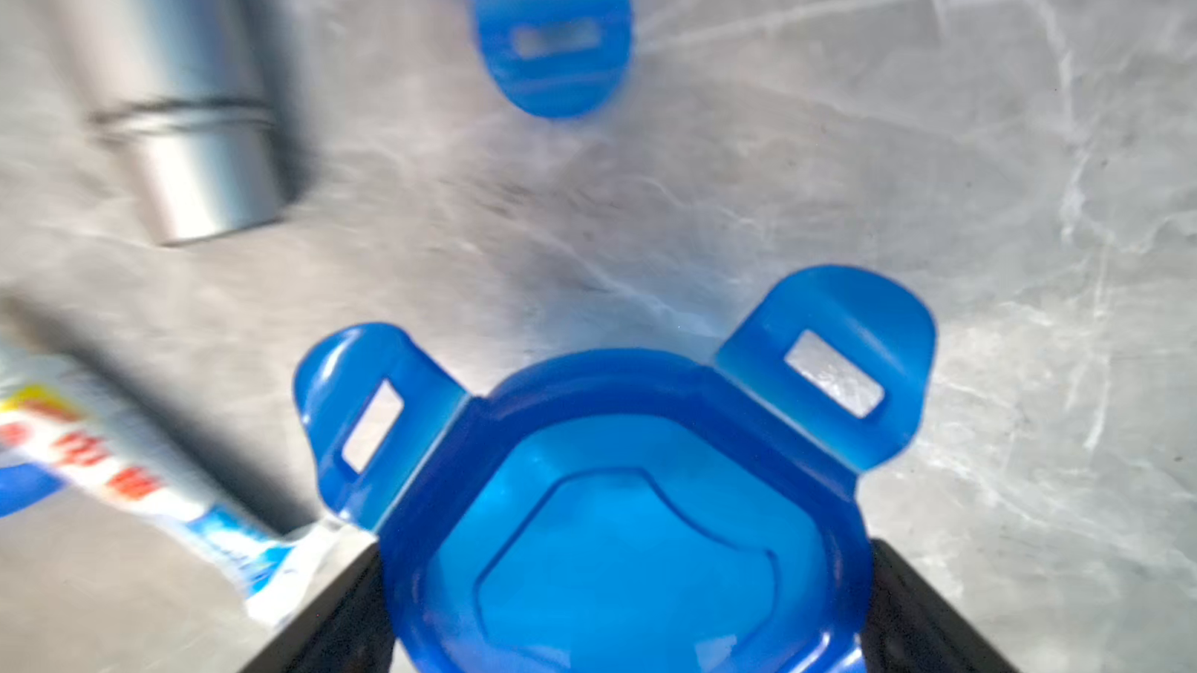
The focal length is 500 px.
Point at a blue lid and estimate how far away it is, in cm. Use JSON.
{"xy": [615, 515], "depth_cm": 8.1}
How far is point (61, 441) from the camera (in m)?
0.124
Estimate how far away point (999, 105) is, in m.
0.126
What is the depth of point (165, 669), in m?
0.160
